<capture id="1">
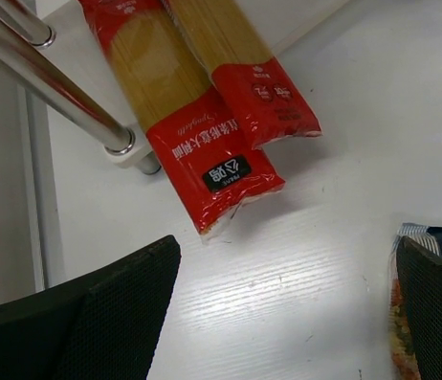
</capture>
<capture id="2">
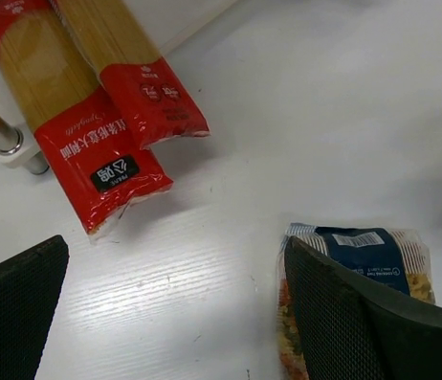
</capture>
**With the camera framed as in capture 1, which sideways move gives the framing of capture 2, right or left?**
Right.

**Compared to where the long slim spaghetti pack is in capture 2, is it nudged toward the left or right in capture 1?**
Right.

